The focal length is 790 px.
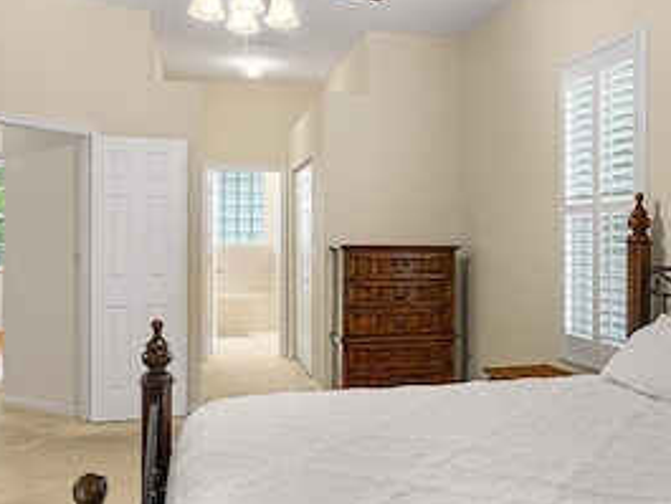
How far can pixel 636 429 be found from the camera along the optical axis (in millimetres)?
2345

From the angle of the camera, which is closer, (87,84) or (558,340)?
(558,340)

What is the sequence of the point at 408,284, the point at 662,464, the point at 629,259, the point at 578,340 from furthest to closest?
1. the point at 408,284
2. the point at 578,340
3. the point at 629,259
4. the point at 662,464

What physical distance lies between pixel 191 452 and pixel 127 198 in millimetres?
3983

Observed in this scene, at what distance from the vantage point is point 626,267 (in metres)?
3.65

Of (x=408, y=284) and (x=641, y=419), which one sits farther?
(x=408, y=284)

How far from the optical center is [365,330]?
5.65 m

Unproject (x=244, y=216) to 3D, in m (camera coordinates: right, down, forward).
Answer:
(-1.19, -0.50, 11.33)

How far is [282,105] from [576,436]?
22.7 ft

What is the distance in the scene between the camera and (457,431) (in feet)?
7.85

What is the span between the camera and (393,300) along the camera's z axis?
570 cm

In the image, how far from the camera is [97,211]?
598 centimetres

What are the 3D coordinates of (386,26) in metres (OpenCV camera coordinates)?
(0.41, -1.73, 6.06)

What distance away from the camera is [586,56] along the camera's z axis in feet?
13.8

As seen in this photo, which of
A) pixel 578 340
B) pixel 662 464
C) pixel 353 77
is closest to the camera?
pixel 662 464

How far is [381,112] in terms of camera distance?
6.24 m

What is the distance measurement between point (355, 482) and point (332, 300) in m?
4.43

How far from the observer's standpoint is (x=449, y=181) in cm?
632

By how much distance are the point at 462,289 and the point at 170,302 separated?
7.21ft

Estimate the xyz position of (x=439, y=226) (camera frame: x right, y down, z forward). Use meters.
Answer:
(0.86, -0.21, 6.33)

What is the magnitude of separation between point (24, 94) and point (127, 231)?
3.75 feet

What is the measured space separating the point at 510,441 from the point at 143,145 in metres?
4.44
